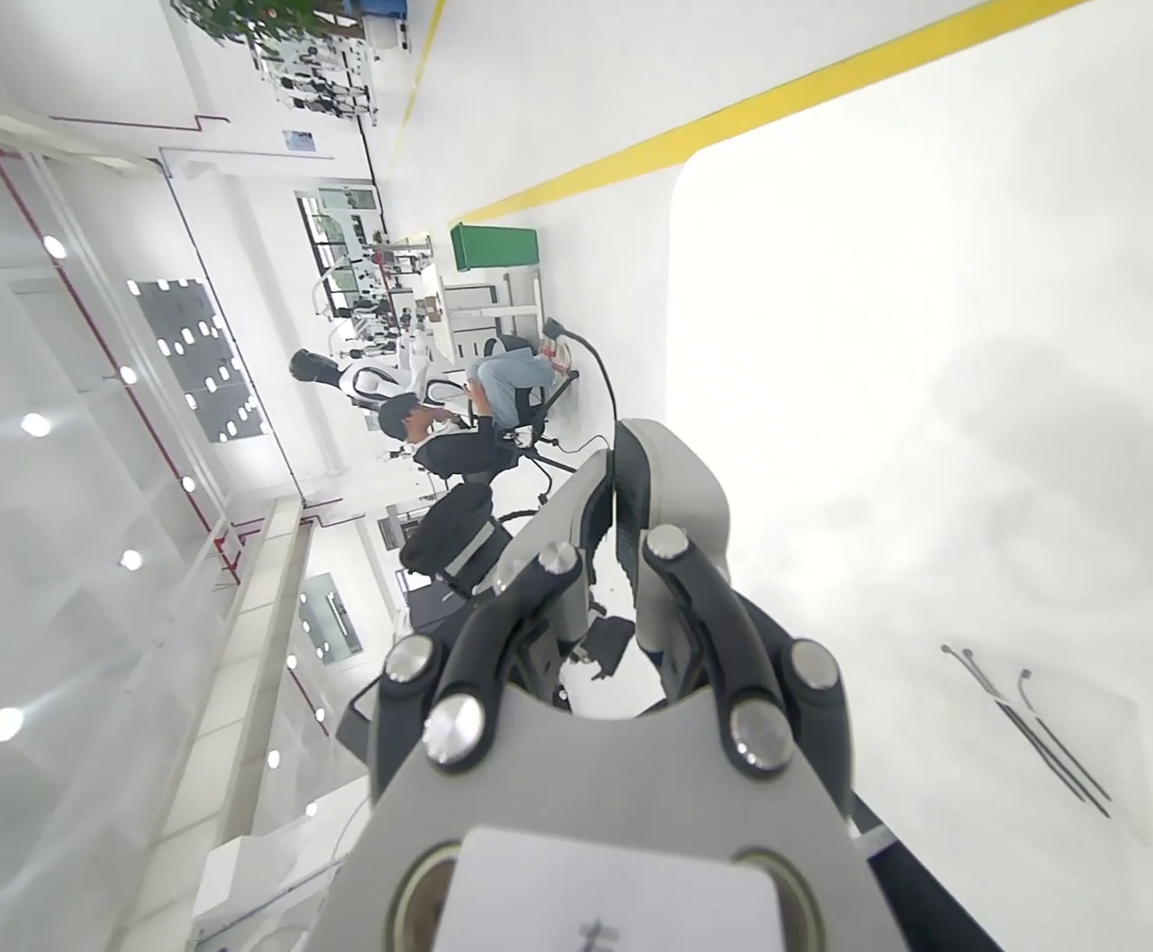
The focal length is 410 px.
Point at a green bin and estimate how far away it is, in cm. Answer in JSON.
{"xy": [478, 246], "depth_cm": 229.2}
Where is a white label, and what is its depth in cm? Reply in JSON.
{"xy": [522, 891], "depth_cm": 4.3}
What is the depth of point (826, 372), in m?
0.326
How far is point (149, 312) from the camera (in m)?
5.485
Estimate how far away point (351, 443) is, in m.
6.594
